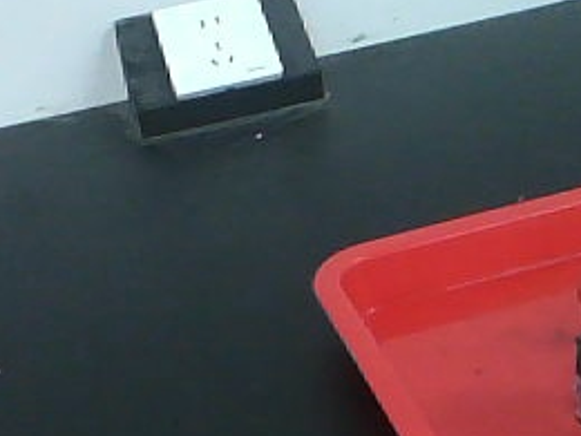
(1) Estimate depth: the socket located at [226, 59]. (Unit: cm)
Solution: Around 84.8 cm.
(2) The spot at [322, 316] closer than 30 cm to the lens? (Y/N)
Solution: N
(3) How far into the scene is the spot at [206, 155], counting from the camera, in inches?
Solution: Around 31.5 in.
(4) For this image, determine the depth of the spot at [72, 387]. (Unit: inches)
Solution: 22.4 in, roughly.
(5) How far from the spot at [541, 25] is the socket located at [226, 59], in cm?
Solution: Close to 27.4 cm.
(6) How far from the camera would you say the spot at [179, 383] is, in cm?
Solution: It's roughly 56.1 cm from the lens.
